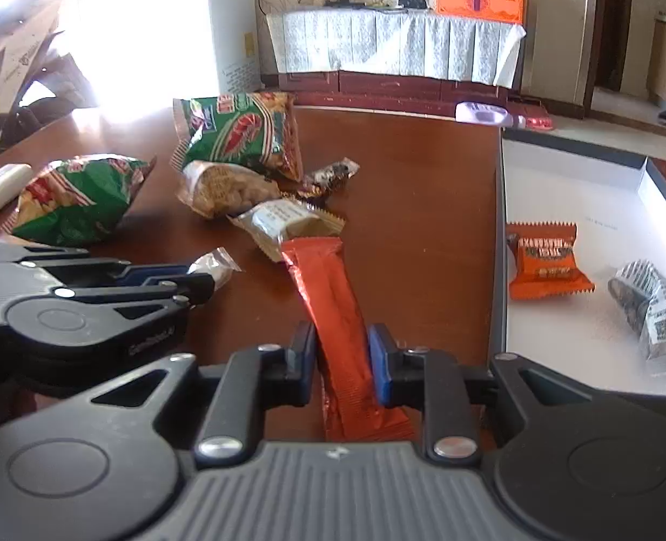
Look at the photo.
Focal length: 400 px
How far off is the orange packet at column 546, row 261 from the grey-white packet at column 657, row 308? A rough figure will do. Use a full sentence.
Answer:
The estimated distance from the orange packet at column 546, row 261 to the grey-white packet at column 657, row 308 is 8cm.
Camera distance of the point at column 385, row 87? A rough figure will do. Use a full sentence.
Answer:
Along the camera's viewing axis, the point at column 385, row 87 is 183cm out.
Give me the range from the camera to the grey-white packet at column 657, row 308. A rough figure will do. Use a full sentence.
Answer:
Looking through the camera, the grey-white packet at column 657, row 308 is about 17cm away.
What's the camera depth reading for the point at column 370, row 24? A rough figure will do. Use a full sentence.
Answer:
Looking through the camera, the point at column 370, row 24 is about 163cm away.
